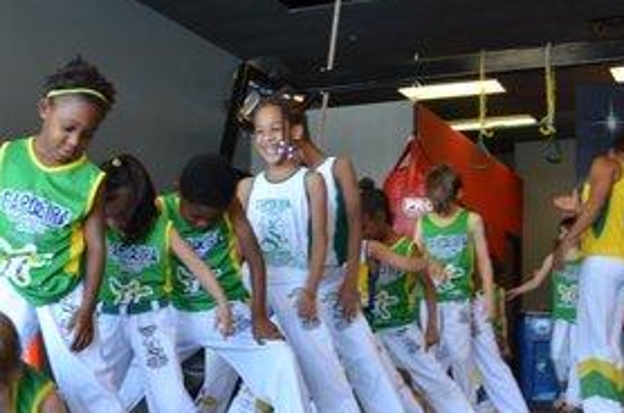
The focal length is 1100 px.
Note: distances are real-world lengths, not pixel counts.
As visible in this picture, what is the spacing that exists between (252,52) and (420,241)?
6.76m

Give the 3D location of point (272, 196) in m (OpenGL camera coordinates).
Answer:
(-0.15, 0.04, -4.05)

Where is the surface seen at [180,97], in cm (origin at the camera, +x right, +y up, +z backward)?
(-136, 112, -1132)

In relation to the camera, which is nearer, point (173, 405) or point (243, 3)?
point (173, 405)

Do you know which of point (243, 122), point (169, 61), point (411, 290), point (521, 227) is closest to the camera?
point (411, 290)

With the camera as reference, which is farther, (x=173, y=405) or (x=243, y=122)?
(x=243, y=122)

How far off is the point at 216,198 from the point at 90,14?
660 cm

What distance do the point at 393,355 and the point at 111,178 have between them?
2510 mm

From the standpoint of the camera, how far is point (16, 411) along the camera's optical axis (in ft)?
8.37

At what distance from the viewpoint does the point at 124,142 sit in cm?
1018

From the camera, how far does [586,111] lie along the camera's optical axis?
987cm

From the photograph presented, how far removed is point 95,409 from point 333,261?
1480 millimetres

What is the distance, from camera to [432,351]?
5.52 m

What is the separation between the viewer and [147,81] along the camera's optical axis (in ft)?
35.0

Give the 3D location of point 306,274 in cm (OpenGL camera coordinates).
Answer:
(-2, -25, -398)

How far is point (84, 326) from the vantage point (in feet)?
9.48

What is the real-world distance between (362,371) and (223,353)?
2.65 ft

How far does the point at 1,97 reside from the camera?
8592 millimetres

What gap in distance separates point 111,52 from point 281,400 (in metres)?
7.11

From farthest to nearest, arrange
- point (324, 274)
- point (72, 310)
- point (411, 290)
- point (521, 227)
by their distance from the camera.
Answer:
1. point (521, 227)
2. point (411, 290)
3. point (324, 274)
4. point (72, 310)

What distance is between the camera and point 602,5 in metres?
10.8

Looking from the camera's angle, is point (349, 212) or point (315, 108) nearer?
point (349, 212)

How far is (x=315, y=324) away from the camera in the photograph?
386cm
